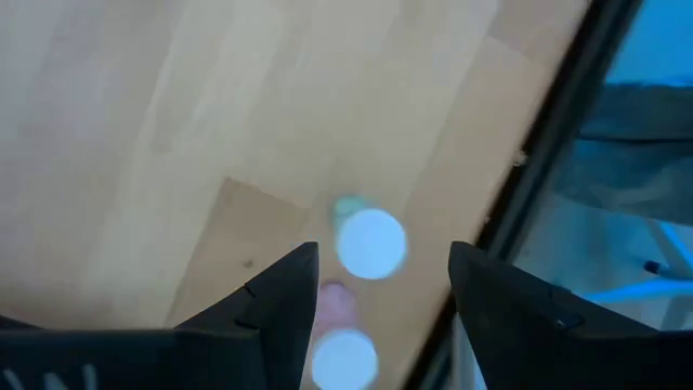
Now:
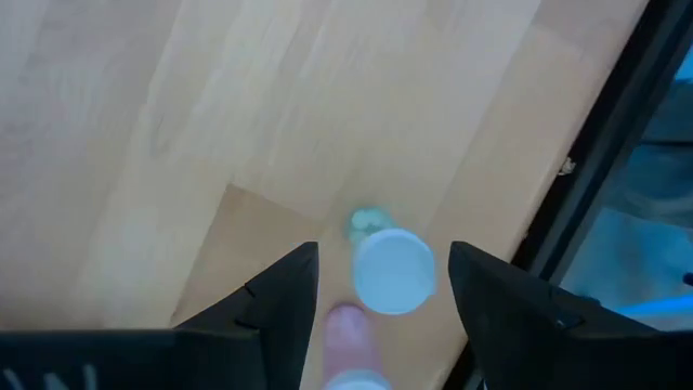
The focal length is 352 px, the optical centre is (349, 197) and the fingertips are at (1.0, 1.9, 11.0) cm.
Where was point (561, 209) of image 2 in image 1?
[513, 196]
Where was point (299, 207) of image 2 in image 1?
[288, 197]
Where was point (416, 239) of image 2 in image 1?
[390, 218]
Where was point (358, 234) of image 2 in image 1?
[341, 218]
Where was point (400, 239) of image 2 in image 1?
[374, 215]
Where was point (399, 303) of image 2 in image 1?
[378, 269]
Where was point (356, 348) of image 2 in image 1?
[342, 315]
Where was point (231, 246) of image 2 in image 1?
[228, 233]
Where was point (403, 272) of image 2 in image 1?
[378, 242]
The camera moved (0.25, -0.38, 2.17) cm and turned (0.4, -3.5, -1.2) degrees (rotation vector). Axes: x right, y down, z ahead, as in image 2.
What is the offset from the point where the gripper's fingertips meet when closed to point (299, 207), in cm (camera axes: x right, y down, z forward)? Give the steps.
In image 1: (288, 197)
Lens distortion: small
Without the rotation = (288, 197) rotated by (-0.4, 3.5, 1.2) degrees = (310, 198)
Disparity in x = 310 − 299 = 11 px
Pixels from centre = 310 − 349 = -39 px
Depth = (focal length × move right − pixels from centre × move ahead) / disparity = (352 × 0.25 − (-39) × 2.17) / 11 = (88 − (-84.63)) / 11 = 172.63 / 11 = 15.7 cm
Right of the camera = (x − centre x) × depth / focal length = (299 − 349) × 15.7 / 352 = -2.2 cm
Down from the camera = (y − centre y) × depth / focal length = (207 − 197) × 15.7 / 352 = 0.4 cm
Offset = (right, down, depth) − fingertips = (-2.2, 0.4, 15.7) − (1.0, 1.9, 11.0) = (-3.2, -1.5, 4.7) cm
Between the fingers? no
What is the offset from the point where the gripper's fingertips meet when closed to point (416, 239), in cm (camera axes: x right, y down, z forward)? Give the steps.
In image 1: (390, 218)
Lens distortion: small
Without the rotation = (390, 218) rotated by (-0.4, 3.5, 1.2) degrees = (412, 222)
Disparity in y = 222 − 239 = -17 px
Pixels from centre = 222 − 197 = 25 px
Depth = (focal length × move down − pixels from centre × move ahead) / disparity = (352 × (-0.38) − 25 × 2.17) / (-17) = (-133.76 − 54.25) / (-17) = -188.01 / (-17) = 11.1 cm
Right of the camera = (x − centre x) × depth / focal length = (416 − 349) × 11.1 / 352 = 2.1 cm
Down from the camera = (y − centre y) × depth / focal length = (239 − 197) × 11.1 / 352 = 1.3 cm
Offset = (right, down, depth) − fingertips = (2.1, 1.3, 11.1) − (1.0, 1.9, 11.0) = (1.1, -0.6, 0.1) cm
Between the fingers? yes
